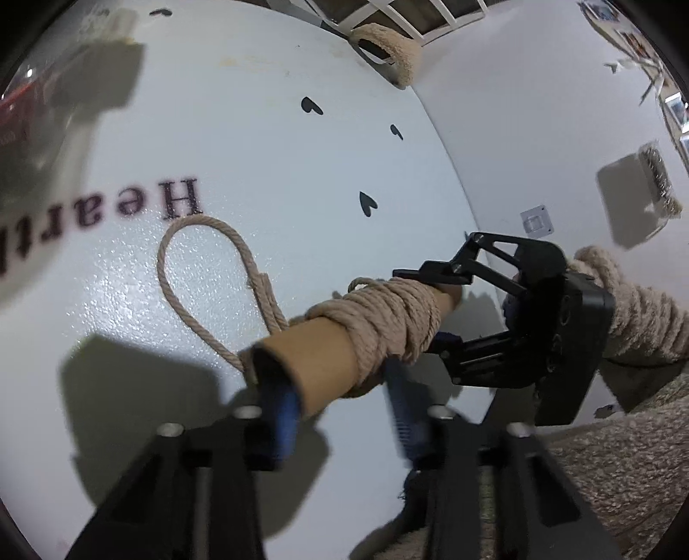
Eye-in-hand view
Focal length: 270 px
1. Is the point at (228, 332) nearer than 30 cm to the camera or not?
yes
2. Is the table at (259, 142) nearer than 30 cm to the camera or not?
yes
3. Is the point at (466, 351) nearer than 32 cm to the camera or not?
yes
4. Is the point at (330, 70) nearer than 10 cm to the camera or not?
no
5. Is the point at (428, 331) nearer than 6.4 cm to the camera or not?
no
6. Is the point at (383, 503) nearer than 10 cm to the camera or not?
no
